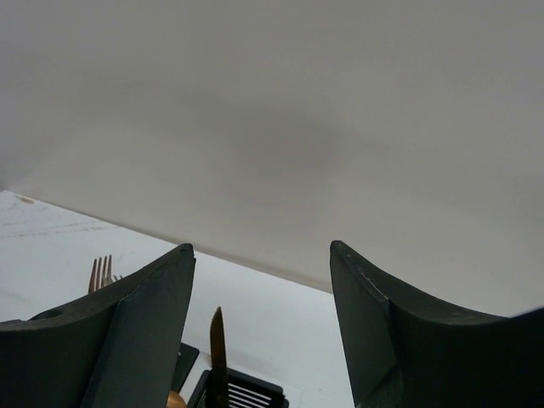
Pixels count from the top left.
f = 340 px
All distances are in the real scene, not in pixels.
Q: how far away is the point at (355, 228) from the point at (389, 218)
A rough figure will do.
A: Straight line: 50 millimetres.
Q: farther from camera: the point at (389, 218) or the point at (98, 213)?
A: The more distant is the point at (98, 213).
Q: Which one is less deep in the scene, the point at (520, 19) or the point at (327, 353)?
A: The point at (520, 19) is in front.
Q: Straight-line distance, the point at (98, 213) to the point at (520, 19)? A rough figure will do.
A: 653 millimetres
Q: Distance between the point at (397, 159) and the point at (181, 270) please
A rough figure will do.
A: Just about 345 millimetres.
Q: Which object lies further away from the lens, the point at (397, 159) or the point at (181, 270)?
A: the point at (397, 159)
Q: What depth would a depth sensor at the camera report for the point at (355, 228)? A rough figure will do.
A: Depth: 484 millimetres.
